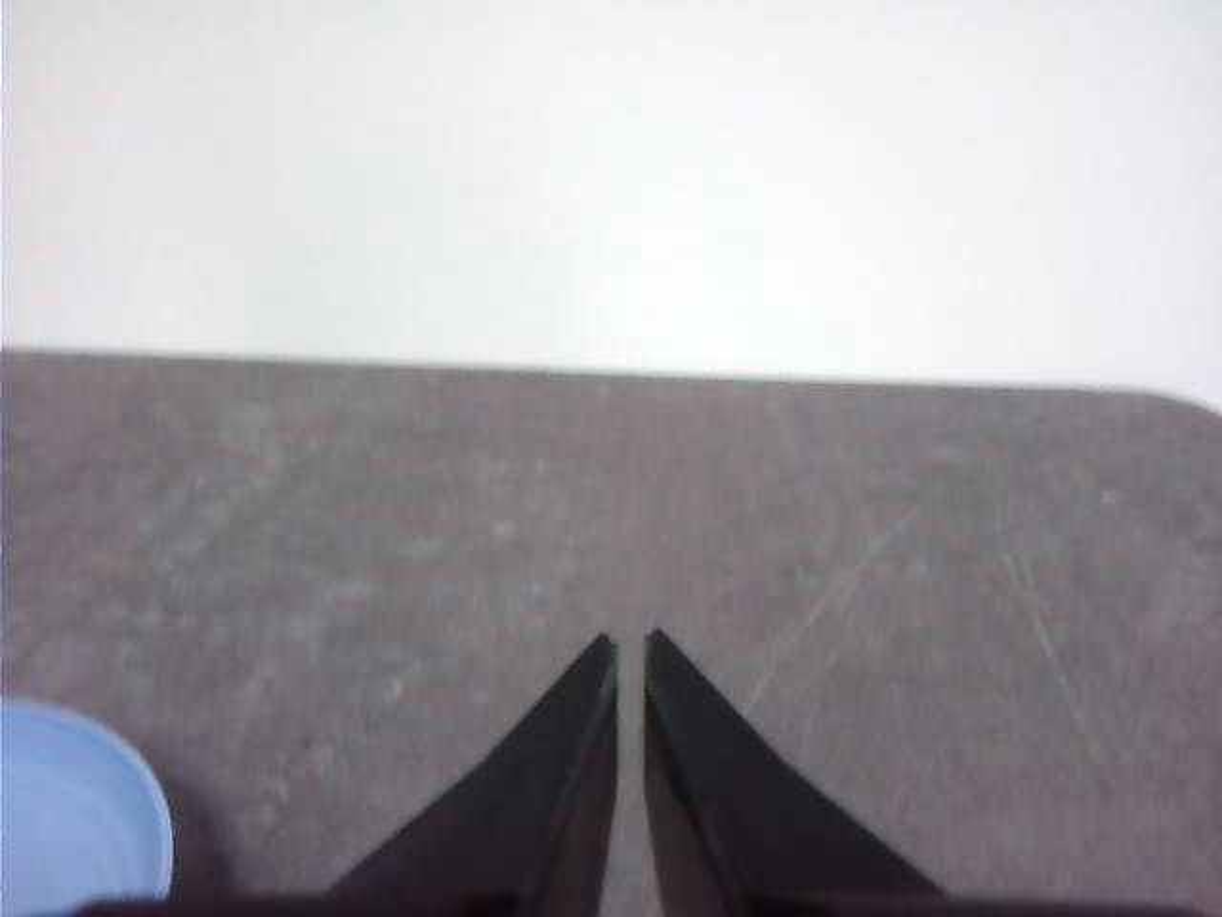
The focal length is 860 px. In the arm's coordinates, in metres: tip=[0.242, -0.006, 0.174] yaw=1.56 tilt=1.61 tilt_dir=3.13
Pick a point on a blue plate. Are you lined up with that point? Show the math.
Blue plate: at (77, 805)
Going straight down, the gripper lands: below the picture
Gap right in the picture: about -0.179 m
Gap up in the picture: about 0.119 m
Picture right, in the arm's axes = (cos(yaw), sin(yaw)) = (cos(1.56), sin(1.56)) = (0.011, 1.000)
Picture up, in the arm's axes = (-sin(yaw), cos(yaw)) = (-1.000, 0.011)
Move = gap right * picture right + gap up * picture up = -0.179 * (0.011, 1.000) + 0.119 * (-1.000, 0.011) = (-0.121, -0.178) m
Goal = tip + move = (0.242, -0.006) + (-0.121, -0.178) = (0.121, -0.184) m
Length of the move = sqrt((-0.121)^2 + (-0.178)^2) = 0.215 m
Lined up (within 0.02 m)? 0.215 >= 0.02, so no
